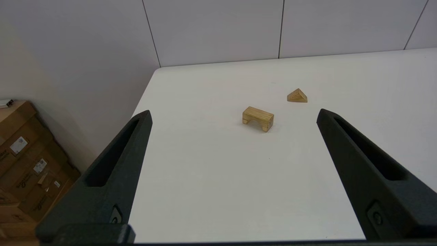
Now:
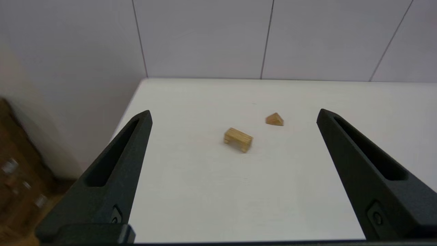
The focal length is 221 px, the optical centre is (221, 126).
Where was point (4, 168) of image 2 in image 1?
[35, 168]
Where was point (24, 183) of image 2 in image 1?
[54, 182]
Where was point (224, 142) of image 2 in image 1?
[243, 122]
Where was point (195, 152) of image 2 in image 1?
[212, 135]
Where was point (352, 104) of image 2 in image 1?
[384, 74]
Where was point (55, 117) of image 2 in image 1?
[76, 115]
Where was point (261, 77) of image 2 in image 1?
[278, 56]
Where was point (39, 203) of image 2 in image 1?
hidden
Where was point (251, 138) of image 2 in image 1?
[272, 115]
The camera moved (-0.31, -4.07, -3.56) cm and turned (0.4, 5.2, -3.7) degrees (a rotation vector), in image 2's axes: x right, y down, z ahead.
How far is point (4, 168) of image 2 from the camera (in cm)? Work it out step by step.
In image 1: (35, 168)
Lens distortion: small
With the camera's turn undone = (35, 168) rotated by (-0.4, -5.2, 3.7) degrees = (-5, 160)
Shift in x = -5 - 4 = -9 px, too small to triangulate
Estimated depth ≈ 89.5 cm
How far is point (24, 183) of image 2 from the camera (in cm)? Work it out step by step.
In image 1: (54, 182)
Lens distortion: small
With the camera's turn undone = (54, 182) rotated by (-0.4, -5.2, 3.7) degrees = (16, 176)
Shift in x = 16 - 24 = -8 px, too small to triangulate
Estimated depth ≈ 100.2 cm
